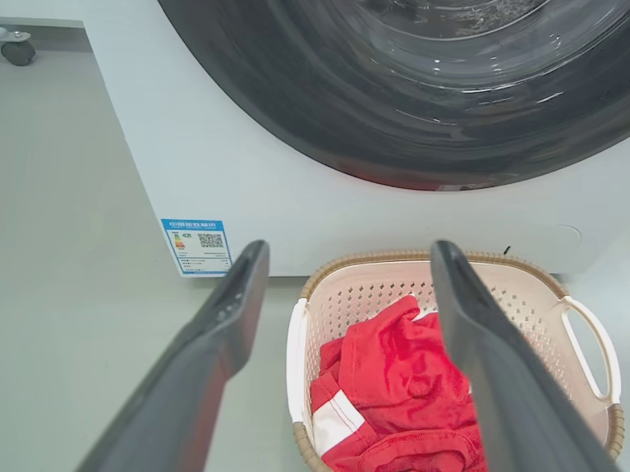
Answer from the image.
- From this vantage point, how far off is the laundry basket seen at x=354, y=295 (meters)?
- 0.46 meters
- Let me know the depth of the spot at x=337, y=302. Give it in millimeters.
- 452 millimeters
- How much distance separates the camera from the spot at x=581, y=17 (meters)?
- 0.33 meters
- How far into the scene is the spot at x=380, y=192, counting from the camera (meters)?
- 0.44 meters
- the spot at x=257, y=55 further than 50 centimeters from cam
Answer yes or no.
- no
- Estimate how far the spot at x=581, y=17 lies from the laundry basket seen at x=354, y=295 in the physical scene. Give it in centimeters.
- 35 centimeters
